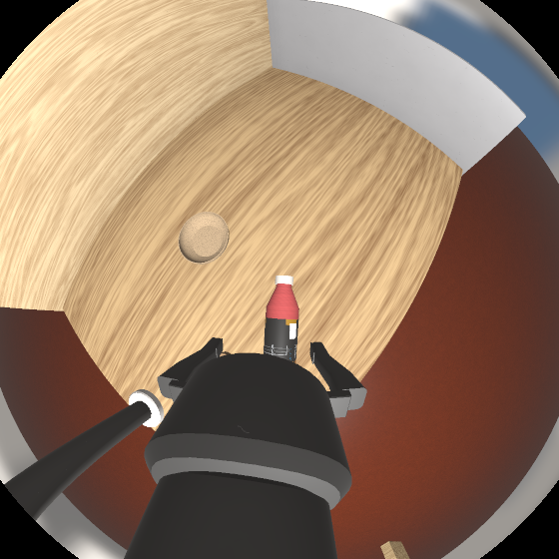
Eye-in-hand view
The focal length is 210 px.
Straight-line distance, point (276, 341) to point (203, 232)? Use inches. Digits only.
9.9
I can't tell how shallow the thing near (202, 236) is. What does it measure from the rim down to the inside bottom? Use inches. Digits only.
1.0
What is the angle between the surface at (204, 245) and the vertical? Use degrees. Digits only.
90
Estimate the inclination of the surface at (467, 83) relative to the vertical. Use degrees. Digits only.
0
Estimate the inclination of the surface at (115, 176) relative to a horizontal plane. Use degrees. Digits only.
90
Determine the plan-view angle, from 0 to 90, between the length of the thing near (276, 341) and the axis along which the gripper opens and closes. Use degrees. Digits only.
88
